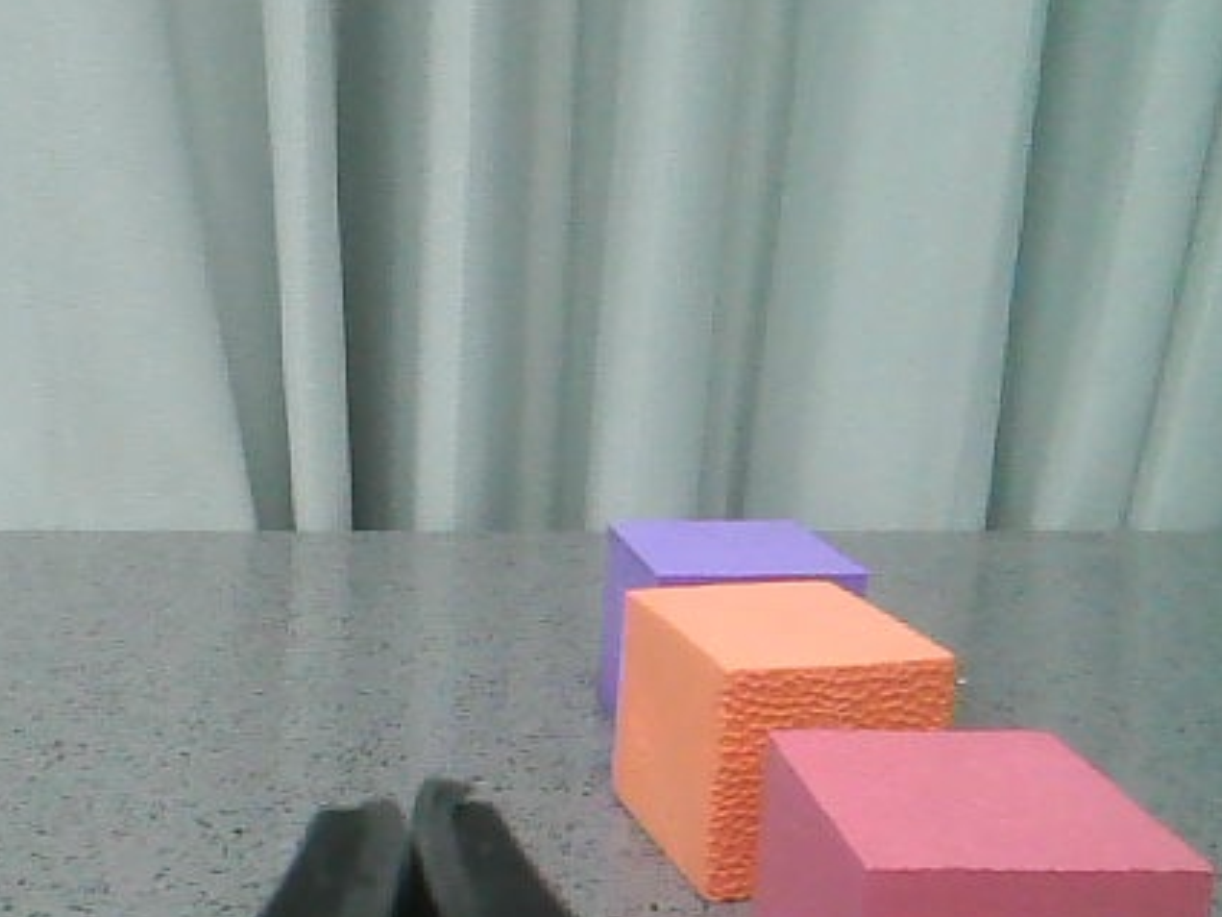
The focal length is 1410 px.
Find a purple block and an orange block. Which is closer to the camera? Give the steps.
Purple block: at (647, 549), depth ≈ 42.6 cm
Orange block: at (742, 661), depth ≈ 33.0 cm
Compare the depths: 33.0 < 42.6
Closer: orange block
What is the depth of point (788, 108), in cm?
66.3
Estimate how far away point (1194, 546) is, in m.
0.663
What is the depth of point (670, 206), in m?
0.640
